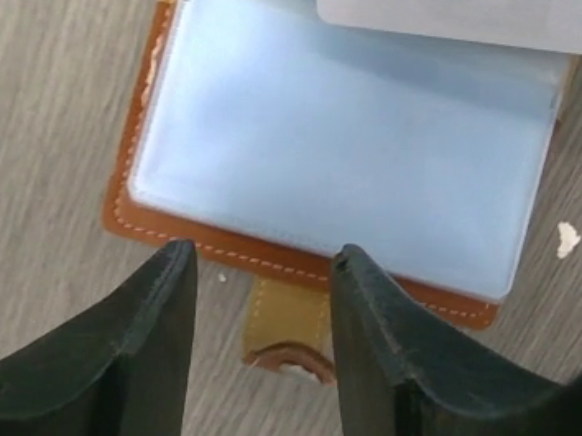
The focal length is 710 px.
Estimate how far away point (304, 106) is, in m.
0.170
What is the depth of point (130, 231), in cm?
19.4
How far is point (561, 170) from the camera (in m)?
0.190
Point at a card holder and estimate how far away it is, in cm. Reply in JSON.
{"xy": [323, 137], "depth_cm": 17.2}
